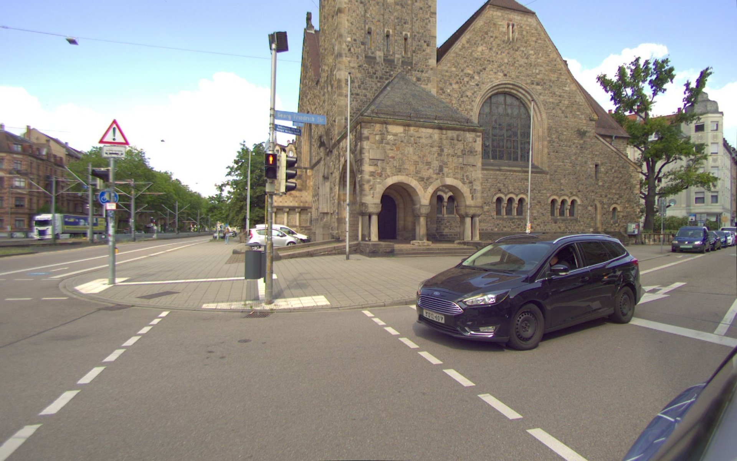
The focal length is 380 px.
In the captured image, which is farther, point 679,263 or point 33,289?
point 679,263

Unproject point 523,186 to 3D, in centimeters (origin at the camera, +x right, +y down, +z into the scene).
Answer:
(1270, -306, 3029)

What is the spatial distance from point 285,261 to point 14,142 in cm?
8924

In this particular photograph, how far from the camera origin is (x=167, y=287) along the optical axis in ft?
33.5

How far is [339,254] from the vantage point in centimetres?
1868

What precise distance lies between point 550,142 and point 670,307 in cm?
2668

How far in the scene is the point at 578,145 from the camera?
31.9 meters

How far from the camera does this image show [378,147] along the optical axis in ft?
63.4

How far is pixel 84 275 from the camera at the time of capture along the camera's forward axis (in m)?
12.8

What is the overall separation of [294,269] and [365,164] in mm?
7672

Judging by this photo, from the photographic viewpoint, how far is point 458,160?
67.8 feet

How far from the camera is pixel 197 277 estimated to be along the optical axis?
470 inches

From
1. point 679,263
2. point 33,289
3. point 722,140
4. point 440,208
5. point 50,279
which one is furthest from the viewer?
point 722,140

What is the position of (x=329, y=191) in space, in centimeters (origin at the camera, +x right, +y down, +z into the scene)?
(-233, -232, 2647)

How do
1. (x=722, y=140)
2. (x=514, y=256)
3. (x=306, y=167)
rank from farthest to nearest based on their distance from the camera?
(x=722, y=140) > (x=306, y=167) > (x=514, y=256)

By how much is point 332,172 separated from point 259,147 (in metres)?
27.2

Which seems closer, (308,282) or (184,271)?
(308,282)

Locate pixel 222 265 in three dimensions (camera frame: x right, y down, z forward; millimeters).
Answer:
(-5714, 1539, 15470)

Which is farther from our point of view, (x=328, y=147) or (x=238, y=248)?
(x=328, y=147)

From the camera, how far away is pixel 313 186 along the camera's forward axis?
110 feet

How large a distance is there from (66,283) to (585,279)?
13114mm

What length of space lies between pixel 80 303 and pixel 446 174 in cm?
1670

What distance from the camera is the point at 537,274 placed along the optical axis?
17.1ft
